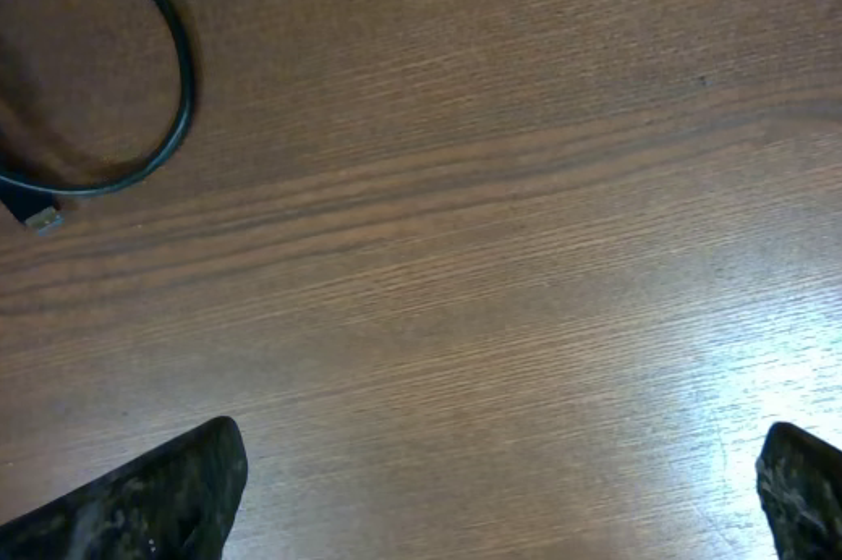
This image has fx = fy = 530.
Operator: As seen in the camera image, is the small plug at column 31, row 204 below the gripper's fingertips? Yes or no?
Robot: no
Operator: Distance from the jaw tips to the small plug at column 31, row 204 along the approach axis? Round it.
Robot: 16 centimeters
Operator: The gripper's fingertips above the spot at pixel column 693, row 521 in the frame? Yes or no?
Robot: yes
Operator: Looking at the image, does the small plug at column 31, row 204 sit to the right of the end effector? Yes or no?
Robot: no
